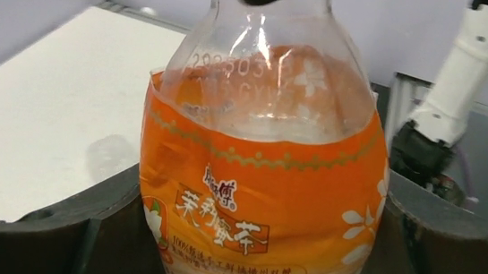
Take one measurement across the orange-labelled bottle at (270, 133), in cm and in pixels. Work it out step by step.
Actual size ≈ 5.2 cm
Endpoints: (141, 133), (382, 133)
Apparent size = 382 - 141 = 241 px
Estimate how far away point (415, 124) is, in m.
0.547
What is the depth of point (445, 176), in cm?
67.7
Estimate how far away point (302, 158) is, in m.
0.070
